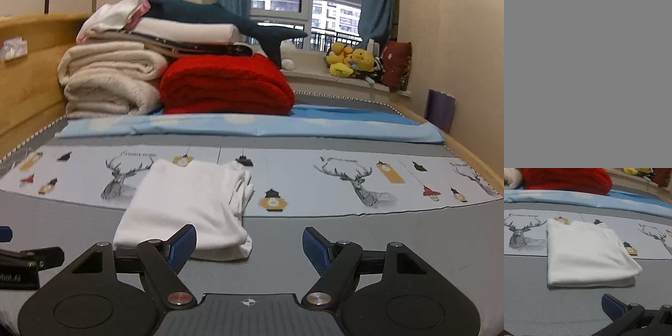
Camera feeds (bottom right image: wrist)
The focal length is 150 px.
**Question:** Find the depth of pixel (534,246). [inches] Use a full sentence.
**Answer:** The picture puts pixel (534,246) at a depth of 17.1 in.

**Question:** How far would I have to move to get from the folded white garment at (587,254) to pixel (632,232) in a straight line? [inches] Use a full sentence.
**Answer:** The segment joining the folded white garment at (587,254) and pixel (632,232) has a length of 13.7 in.

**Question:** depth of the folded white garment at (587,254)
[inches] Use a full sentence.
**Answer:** The estimated depth of the folded white garment at (587,254) from the camera is 15.1 in.

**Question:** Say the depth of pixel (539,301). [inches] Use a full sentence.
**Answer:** As far as I can tell, pixel (539,301) is 11.6 in from the camera.

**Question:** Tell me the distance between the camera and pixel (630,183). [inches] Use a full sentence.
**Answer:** Relative to the camera, pixel (630,183) sits at a depth of 58.0 in.

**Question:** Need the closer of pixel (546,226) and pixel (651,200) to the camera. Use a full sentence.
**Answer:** In this photo, of pixel (546,226) and pixel (651,200), the one closer to the camera is pixel (546,226).

